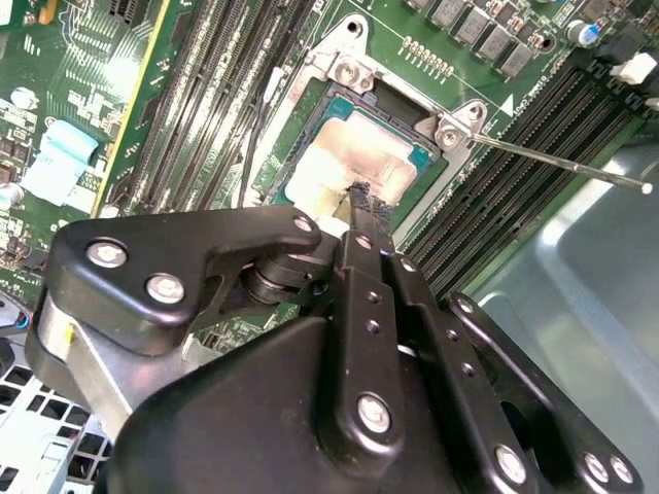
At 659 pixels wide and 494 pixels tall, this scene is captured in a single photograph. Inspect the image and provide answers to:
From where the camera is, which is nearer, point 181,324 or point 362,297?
point 181,324

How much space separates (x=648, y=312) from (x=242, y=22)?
168 millimetres

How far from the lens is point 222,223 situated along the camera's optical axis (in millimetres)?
95

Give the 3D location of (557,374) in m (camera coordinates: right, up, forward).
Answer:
(0.087, -0.049, 0.153)

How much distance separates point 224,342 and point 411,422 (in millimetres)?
169

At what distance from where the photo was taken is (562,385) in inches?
5.86

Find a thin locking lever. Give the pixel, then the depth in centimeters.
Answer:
(556,161), 11.7 centimeters

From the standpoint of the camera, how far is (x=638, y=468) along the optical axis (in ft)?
0.388

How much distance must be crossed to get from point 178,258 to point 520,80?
0.458 feet

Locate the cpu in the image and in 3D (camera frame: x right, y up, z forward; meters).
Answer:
(354, 154), at (0.010, 0.035, 0.157)

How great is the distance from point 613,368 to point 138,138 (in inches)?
7.17

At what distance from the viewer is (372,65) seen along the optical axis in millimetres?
144

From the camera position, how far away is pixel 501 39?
136 millimetres

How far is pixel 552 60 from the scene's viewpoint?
14.7cm

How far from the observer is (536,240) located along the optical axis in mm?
188

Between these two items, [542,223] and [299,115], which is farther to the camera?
[542,223]

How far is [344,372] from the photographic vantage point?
6.7 cm

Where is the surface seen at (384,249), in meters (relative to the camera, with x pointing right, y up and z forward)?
(0.018, -0.001, 0.131)

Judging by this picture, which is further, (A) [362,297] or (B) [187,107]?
(B) [187,107]
